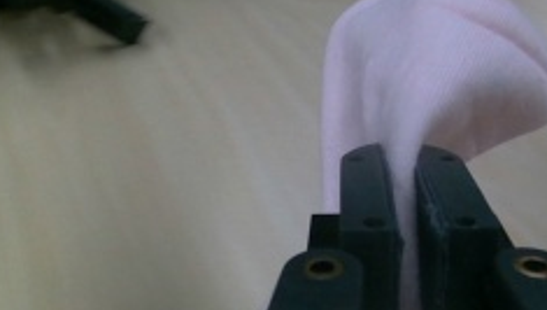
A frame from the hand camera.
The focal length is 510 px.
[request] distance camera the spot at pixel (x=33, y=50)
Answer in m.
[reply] Maybe 0.360m.
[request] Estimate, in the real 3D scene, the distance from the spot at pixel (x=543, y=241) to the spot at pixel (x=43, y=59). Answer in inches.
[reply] ~12.4in
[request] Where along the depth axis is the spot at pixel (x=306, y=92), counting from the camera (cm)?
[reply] Its depth is about 28.2cm.
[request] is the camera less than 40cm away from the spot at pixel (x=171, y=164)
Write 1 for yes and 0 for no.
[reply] 1
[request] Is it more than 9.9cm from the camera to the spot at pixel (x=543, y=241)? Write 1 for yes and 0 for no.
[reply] 1
